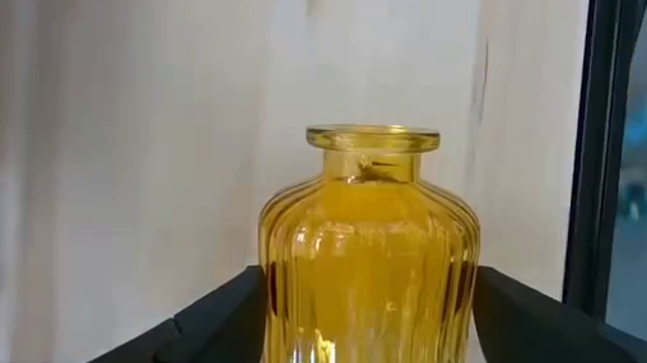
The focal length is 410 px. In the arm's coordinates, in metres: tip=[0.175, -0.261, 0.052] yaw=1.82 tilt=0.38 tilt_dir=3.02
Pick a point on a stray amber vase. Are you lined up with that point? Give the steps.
Stray amber vase: pixel (371, 236)
Where the gripper would land: (376, 287)
Gap right in the image ≈ -0.006 m
Gap up in the image ≈ 0.015 m
Image right, in the arm's axes = (cos(yaw), sin(yaw)) = (cos(1.82), sin(1.82)) = (-0.247, 0.969)
Image up, in the arm's axes = (-sin(yaw), cos(yaw)) = (-0.969, -0.247)
Move = gap right × image right + gap up × image up = -0.006 × (-0.247, 0.969) + 0.015 × (-0.969, -0.247) = (-0.013, -0.010) m
Target = tip + move = (0.175, -0.261) + (-0.013, -0.010) = (0.162, -0.271) m
Distance to move = √((-0.013)² + (-0.010)²) = 0.016 m
Lined up (within 0.02 m)? 0.016 < 0.02, so yes
